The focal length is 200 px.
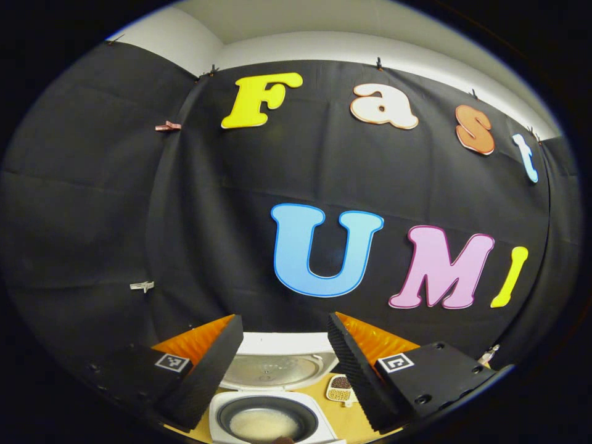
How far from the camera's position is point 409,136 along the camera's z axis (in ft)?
1.702

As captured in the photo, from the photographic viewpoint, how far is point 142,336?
516 mm

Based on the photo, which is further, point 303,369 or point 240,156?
point 240,156

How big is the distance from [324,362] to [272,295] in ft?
1.239

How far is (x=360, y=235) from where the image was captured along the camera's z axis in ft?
1.826

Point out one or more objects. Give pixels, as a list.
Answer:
- white rice cooker [264,414]

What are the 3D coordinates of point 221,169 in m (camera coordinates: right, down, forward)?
(-0.262, -0.213, 0.644)

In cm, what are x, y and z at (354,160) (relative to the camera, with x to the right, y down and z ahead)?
(18.1, -21.6, 56.1)

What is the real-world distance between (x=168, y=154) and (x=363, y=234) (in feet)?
2.628

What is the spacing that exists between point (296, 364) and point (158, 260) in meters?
0.672

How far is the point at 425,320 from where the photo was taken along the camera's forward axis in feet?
1.591

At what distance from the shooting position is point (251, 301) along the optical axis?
607 mm

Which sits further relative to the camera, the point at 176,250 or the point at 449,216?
the point at 176,250

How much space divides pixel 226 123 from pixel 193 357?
0.792 m

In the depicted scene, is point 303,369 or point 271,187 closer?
point 303,369

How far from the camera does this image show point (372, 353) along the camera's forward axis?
3.08 inches

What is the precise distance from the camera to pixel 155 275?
61.7 cm

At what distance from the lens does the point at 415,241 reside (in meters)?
0.517
